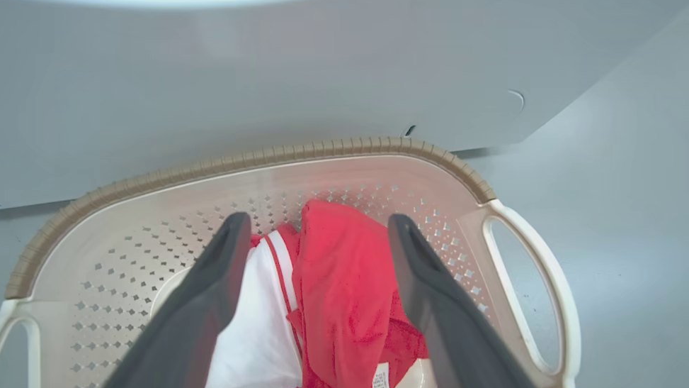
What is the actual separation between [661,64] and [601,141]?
21.2cm

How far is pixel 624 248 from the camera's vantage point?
38.2cm

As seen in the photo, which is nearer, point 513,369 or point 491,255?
point 513,369

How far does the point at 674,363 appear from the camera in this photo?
34.2 centimetres

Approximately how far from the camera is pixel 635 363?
1.096ft

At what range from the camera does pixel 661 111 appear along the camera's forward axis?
0.474 metres

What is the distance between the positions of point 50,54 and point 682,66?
0.758m

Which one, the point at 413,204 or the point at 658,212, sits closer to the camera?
the point at 413,204

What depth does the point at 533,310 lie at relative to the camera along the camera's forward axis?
33.7cm

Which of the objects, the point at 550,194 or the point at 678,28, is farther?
the point at 678,28

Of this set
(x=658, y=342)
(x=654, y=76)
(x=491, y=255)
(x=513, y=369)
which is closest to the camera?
(x=513, y=369)

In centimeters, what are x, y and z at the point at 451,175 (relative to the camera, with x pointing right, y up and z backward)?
(6.0, 1.0, -19.7)

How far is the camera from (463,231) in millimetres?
198

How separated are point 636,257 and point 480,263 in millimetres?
309

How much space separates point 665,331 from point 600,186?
161 mm

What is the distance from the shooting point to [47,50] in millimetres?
153

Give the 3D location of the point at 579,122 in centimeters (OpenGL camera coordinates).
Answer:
(29.5, 8.9, -43.9)

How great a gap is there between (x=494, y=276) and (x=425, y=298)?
132 mm

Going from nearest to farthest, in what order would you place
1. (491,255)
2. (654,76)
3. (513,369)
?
(513,369) → (491,255) → (654,76)

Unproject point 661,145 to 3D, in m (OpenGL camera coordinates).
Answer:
(0.411, 0.063, -0.450)

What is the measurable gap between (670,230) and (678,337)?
12.0cm

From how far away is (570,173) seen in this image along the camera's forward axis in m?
0.406

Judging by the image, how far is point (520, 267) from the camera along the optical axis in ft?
1.149
